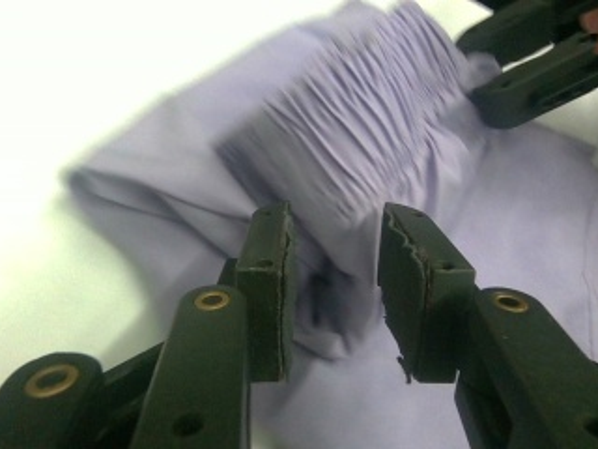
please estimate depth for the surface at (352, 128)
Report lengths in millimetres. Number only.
128

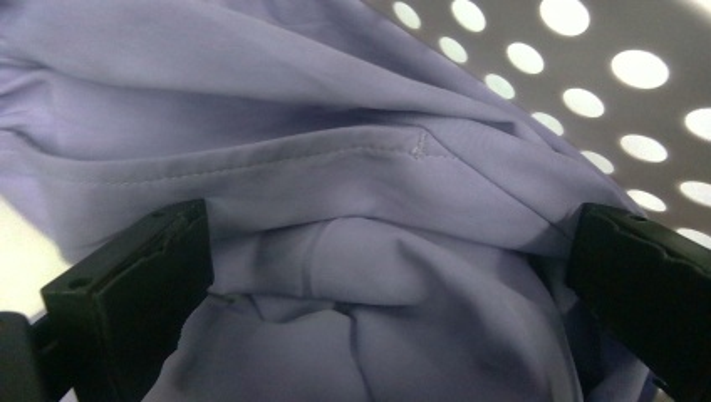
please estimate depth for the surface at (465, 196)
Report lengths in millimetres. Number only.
89

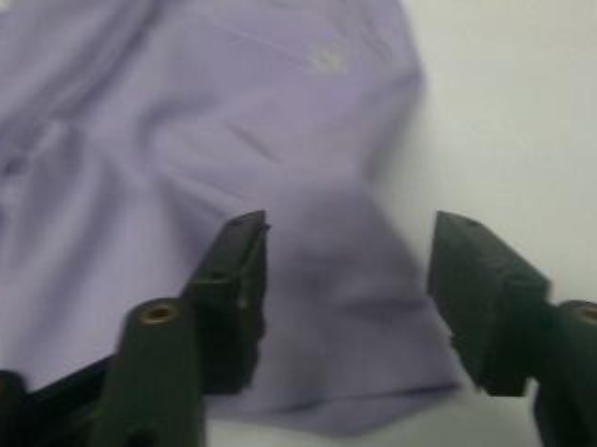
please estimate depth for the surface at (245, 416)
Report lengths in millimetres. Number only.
147

